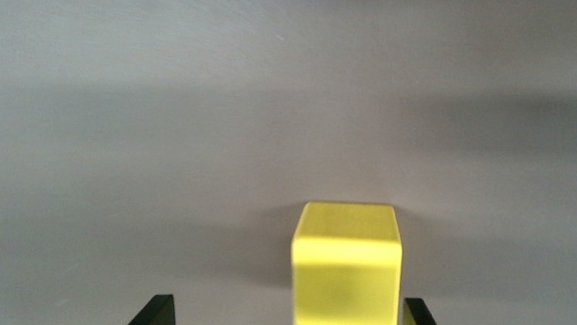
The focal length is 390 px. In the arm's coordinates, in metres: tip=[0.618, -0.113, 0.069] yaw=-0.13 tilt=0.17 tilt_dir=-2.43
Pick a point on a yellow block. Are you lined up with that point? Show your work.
Yellow block: at (346, 247)
Going straight down, the gripper lands at: (300, 280)
Offset right in the picture ≈ 0.022 m
Offset up in the picture ≈ 0.018 m
Picture right, in the arm's axes = (cos(yaw), sin(yaw)) = (cos(-0.13), sin(-0.13)) = (0.992, -0.130)
Picture up, in the arm's axes = (-sin(yaw), cos(yaw)) = (0.130, 0.992)
Move = offset right × picture right + offset up × picture up = 0.022 × (0.992, -0.130) + 0.018 × (0.130, 0.992) = (0.024, 0.015) m
Goal = tip + move = (0.618, -0.113) + (0.024, 0.015) = (0.642, -0.098) m
Length of the move = √(0.024² + 0.015²) = 0.028 m
Lined up (within 0.02 m)? 0.028 ≥ 0.02, so no
